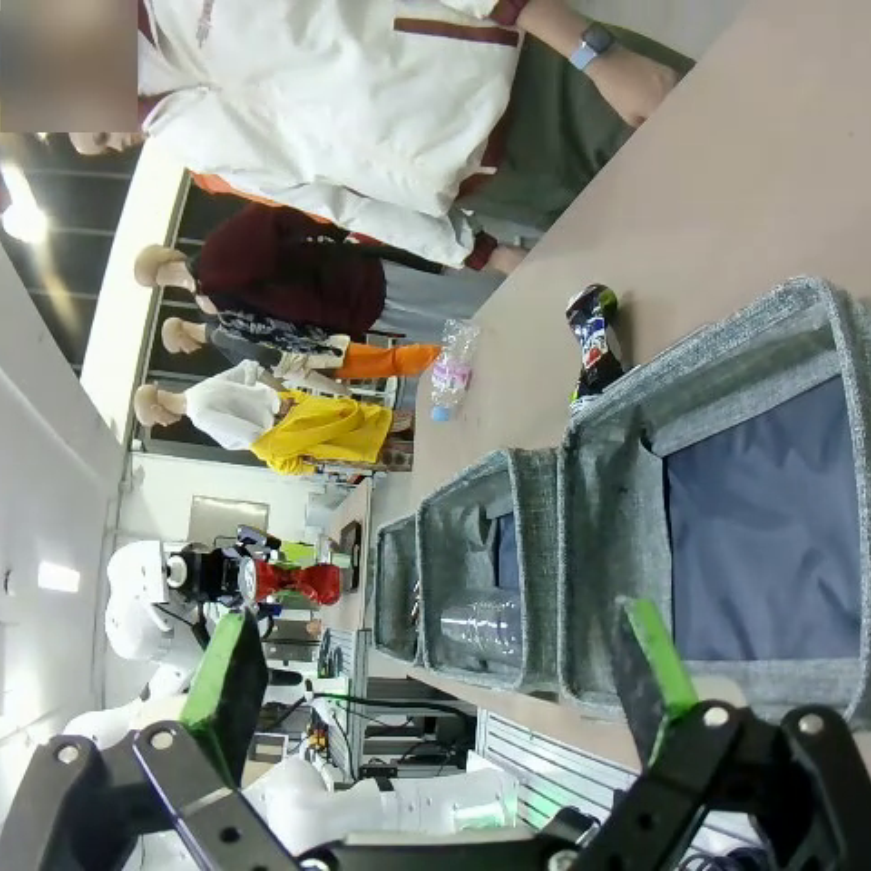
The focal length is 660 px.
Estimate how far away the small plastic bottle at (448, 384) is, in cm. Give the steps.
Real size ≈ 16.5 cm
Edge pixels: (440, 419), (464, 322)
Size in the image = √((464 - 440)² + (419 - 322)²) = 100 px
Distance from the camera = focal length · real size / size in the image = 660 · 16.5 / 100 = 108.9 cm
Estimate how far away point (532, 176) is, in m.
0.81
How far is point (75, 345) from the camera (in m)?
5.37
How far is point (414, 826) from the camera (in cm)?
94.2
